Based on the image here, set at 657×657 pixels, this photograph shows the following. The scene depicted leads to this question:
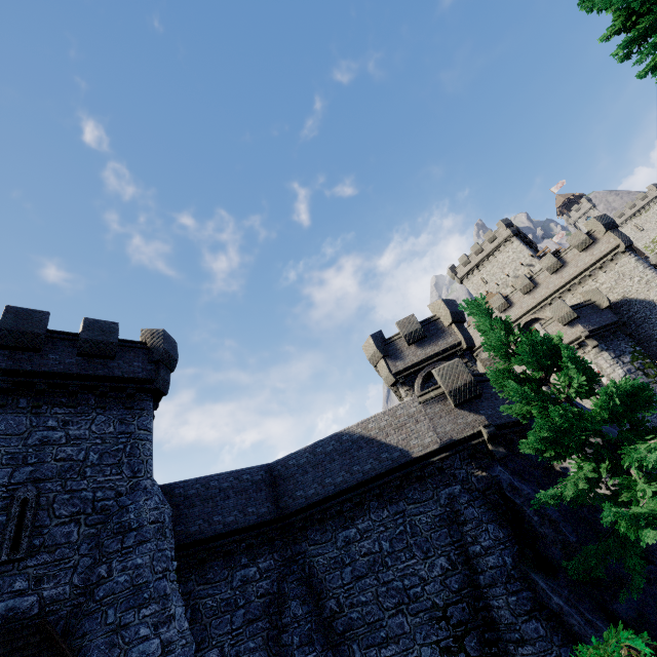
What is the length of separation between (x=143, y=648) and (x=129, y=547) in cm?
276

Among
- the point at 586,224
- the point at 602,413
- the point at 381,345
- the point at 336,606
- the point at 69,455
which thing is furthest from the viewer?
the point at 586,224

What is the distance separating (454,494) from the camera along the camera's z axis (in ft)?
45.6

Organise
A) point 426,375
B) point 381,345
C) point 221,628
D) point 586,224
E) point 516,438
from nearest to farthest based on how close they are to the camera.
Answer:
point 221,628 → point 516,438 → point 426,375 → point 381,345 → point 586,224

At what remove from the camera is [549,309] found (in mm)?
28453

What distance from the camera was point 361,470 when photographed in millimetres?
15234

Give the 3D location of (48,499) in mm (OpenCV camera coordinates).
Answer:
(-9208, 5626, 10812)

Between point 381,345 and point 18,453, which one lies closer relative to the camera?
point 18,453

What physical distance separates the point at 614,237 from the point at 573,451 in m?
30.2

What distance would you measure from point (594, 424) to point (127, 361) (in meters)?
17.3

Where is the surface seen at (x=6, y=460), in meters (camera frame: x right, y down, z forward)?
(-10.59, 4.34, 10.81)

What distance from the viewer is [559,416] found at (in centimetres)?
861

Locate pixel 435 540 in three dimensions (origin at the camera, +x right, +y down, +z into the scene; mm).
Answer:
(4373, 8641, 13391)

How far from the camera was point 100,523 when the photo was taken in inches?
440

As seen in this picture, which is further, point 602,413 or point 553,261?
point 553,261

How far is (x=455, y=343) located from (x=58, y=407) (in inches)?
793

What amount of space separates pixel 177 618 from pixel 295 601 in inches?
200

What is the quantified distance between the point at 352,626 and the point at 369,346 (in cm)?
1447

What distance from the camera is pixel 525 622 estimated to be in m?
10.4

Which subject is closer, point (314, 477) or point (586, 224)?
point (314, 477)

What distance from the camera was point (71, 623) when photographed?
30.9 feet

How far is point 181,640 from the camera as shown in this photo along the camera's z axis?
1017cm

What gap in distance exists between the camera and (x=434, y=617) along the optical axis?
12.3 m
